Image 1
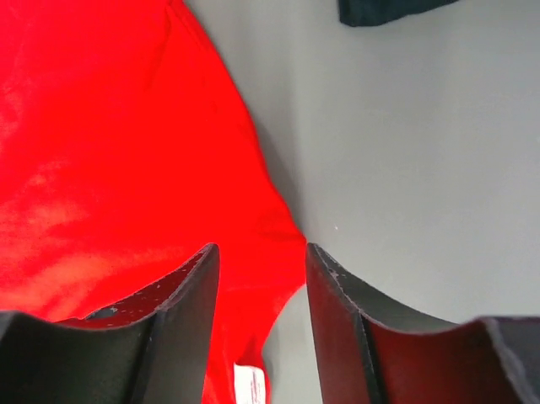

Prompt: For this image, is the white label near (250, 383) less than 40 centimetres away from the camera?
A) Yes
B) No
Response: A) Yes

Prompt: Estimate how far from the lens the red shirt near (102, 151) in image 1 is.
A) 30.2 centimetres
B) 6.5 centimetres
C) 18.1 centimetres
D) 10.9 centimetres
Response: C) 18.1 centimetres

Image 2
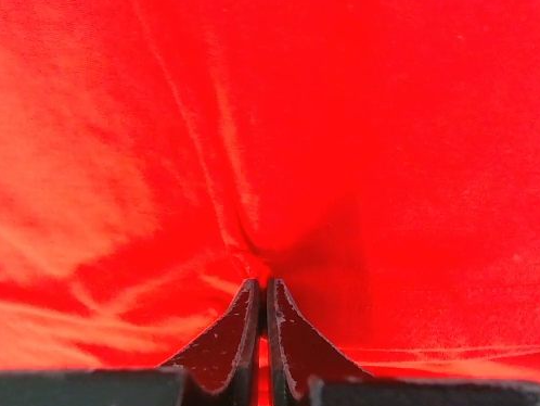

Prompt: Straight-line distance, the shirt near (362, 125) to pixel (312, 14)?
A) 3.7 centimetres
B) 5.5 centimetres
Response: A) 3.7 centimetres

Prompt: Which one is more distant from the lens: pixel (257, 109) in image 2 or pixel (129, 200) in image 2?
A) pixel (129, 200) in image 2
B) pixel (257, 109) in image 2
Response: A) pixel (129, 200) in image 2

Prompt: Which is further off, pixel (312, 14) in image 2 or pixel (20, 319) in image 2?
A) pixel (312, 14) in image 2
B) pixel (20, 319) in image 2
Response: B) pixel (20, 319) in image 2

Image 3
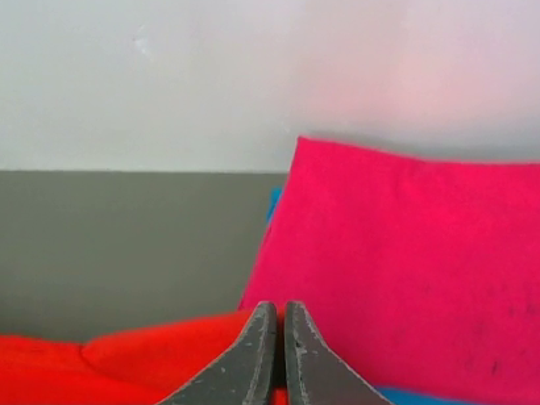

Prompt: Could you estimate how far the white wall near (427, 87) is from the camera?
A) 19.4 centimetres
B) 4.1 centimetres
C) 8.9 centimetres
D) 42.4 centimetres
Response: D) 42.4 centimetres

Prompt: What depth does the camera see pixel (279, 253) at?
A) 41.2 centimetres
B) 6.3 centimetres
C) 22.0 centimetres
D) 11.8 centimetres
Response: A) 41.2 centimetres

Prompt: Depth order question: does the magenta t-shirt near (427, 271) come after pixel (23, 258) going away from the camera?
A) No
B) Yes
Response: A) No

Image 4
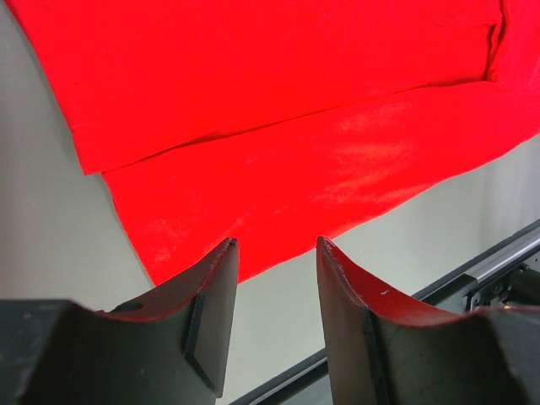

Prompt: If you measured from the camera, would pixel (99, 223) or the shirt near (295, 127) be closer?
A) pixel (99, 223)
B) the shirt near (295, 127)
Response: A) pixel (99, 223)

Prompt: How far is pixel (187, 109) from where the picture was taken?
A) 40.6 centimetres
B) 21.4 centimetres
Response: B) 21.4 centimetres

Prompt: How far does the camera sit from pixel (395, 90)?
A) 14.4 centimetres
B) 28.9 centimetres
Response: B) 28.9 centimetres

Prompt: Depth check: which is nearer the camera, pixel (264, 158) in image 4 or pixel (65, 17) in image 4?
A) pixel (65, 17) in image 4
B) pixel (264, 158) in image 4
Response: A) pixel (65, 17) in image 4

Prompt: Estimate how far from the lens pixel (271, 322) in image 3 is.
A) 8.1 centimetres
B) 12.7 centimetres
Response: B) 12.7 centimetres

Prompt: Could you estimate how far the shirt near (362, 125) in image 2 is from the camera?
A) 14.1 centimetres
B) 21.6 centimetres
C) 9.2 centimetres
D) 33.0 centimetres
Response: A) 14.1 centimetres

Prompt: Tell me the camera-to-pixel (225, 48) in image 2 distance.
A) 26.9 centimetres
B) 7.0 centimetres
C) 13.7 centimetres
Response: C) 13.7 centimetres

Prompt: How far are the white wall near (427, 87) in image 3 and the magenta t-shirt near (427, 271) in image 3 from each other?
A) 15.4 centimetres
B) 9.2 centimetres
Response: A) 15.4 centimetres

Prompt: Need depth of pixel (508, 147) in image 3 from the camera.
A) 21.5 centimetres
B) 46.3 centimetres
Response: B) 46.3 centimetres

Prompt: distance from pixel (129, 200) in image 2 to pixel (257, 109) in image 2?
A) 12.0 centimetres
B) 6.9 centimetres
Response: B) 6.9 centimetres

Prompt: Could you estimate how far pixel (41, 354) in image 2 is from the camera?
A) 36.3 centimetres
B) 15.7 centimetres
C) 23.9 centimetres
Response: C) 23.9 centimetres

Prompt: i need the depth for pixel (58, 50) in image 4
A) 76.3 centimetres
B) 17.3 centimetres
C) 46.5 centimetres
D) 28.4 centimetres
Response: B) 17.3 centimetres

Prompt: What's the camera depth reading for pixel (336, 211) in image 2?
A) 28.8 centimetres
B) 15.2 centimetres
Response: B) 15.2 centimetres

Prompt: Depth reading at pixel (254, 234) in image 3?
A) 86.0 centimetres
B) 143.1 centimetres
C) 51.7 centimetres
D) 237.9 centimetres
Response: C) 51.7 centimetres

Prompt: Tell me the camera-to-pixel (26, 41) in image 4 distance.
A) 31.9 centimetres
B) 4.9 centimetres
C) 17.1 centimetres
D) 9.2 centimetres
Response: C) 17.1 centimetres

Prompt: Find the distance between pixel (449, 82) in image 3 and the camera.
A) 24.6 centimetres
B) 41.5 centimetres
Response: B) 41.5 centimetres

